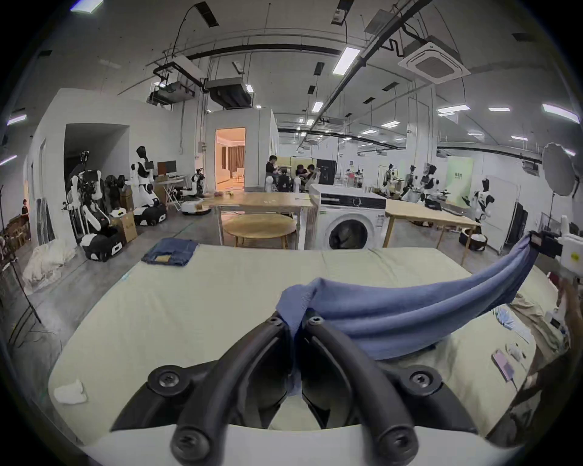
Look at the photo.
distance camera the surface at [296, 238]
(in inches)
69.2 in from the camera.
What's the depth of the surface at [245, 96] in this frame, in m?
I'd estimate 4.250 m.
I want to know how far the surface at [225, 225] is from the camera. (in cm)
I'd estimate 167.6 cm.
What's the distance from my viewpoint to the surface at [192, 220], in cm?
I'd say 301.2 cm.
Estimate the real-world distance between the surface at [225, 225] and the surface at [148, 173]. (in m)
Somewhere around 2.533 m.
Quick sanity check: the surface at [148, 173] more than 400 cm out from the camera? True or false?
false
